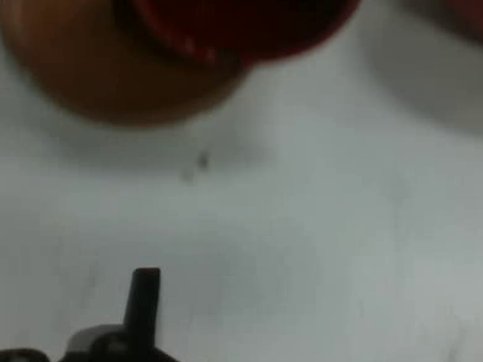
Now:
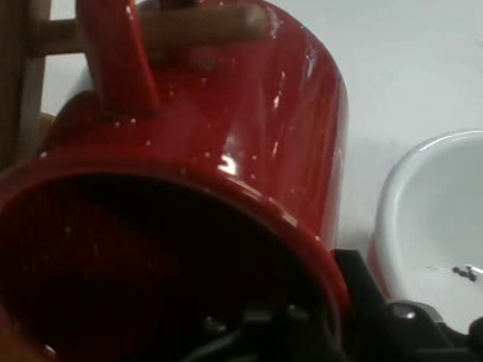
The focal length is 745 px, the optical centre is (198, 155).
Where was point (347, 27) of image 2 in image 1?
out of view
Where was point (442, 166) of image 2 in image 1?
out of view
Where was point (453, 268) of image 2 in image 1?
out of view
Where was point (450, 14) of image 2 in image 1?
out of view
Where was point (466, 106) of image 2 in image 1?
out of view
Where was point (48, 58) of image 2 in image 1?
out of view
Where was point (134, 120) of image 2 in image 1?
out of view
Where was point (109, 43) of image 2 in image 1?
out of view
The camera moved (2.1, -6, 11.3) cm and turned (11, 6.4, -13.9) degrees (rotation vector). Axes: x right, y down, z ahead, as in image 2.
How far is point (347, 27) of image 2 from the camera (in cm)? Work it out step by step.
In image 1: out of view, so can't triangulate
Depth ≈ 49.8 cm
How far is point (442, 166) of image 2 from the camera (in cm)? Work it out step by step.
In image 1: out of view, so can't triangulate
Depth ≈ 34.9 cm
